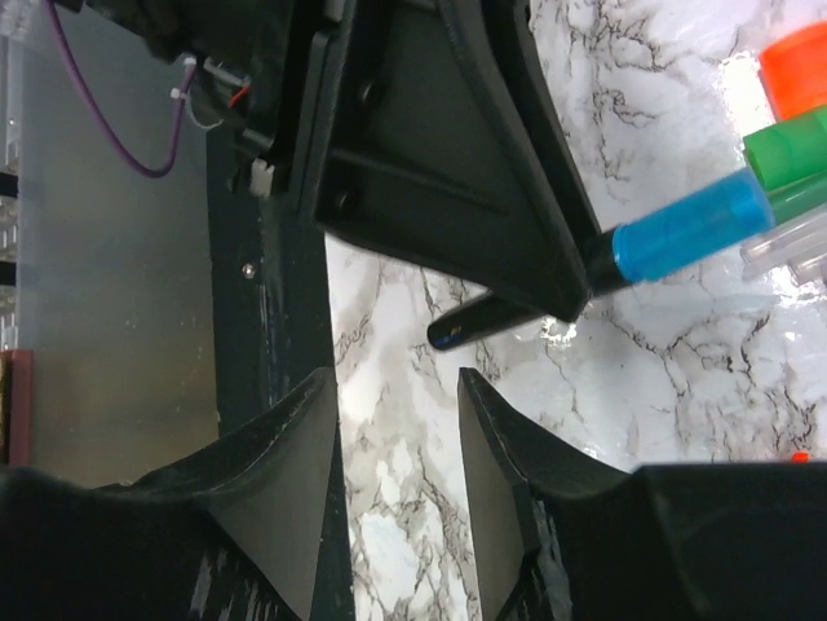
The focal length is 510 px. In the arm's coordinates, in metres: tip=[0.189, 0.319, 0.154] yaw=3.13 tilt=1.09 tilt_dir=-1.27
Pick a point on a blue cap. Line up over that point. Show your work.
Blue cap: at (728, 212)
Going straight down, the gripper lands at: (541, 378)
Offset right in the image ≈ 0.087 m
Offset up in the image ≈ 0.036 m
Image right, in the arm's axes = (cos(yaw), sin(yaw)) = (cos(3.13), sin(3.13)) = (-1.000, 0.012)
Image up, in the arm's axes = (-sin(yaw), cos(yaw)) = (-0.012, -1.000)
Move = offset right × image right + offset up × image up = 0.087 × (-1.000, 0.012) + 0.036 × (-0.012, -1.000) = (-0.087, -0.035) m
New position = tip + move = (0.189, 0.319) + (-0.087, -0.035) = (0.102, 0.284) m
Length of the move = √((-0.087)² + (-0.035)²) = 0.094 m
Already lined up (within 0.02 m)? 0.094 ≥ 0.02, so no
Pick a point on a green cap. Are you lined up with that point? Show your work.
Green cap: at (785, 154)
Going straight down, the gripper lands at: (541, 378)
Offset right in the image ≈ 0.112 m
Offset up in the image ≈ 0.088 m
Image right, in the arm's axes = (cos(yaw), sin(yaw)) = (cos(3.13), sin(3.13)) = (-1.000, 0.012)
Image up, in the arm's axes = (-sin(yaw), cos(yaw)) = (-0.012, -1.000)
Move = offset right × image right + offset up × image up = 0.112 × (-1.000, 0.012) + 0.088 × (-0.012, -1.000) = (-0.113, -0.087) m
New position = tip + move = (0.189, 0.319) + (-0.113, -0.087) = (0.076, 0.232) m
Length of the move = √((-0.113)² + (-0.087)²) = 0.143 m
Lined up (within 0.02 m)? 0.143 ≥ 0.02, so no
